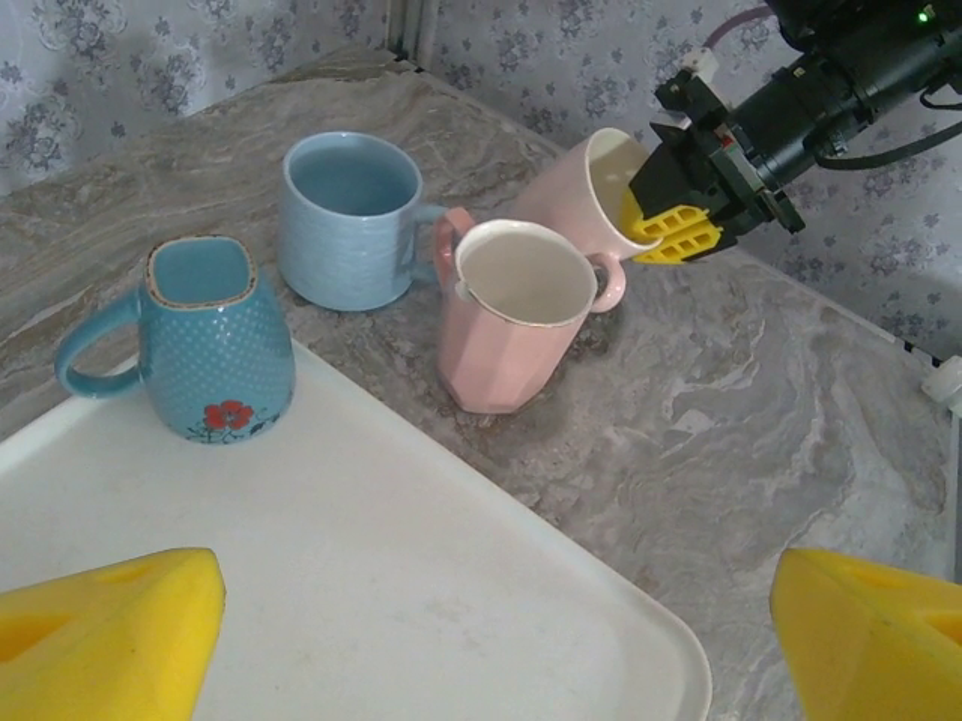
The estimated width of the light-blue cup at (x=363, y=176) is 0.09 m.
In this photo, of the white tray and the light-blue cup at (x=363, y=176), the one closer to the camera is the white tray.
Given the pale pink mug at (x=519, y=286) and the blue mug at (x=215, y=361), the farther one from the lens is the pale pink mug.
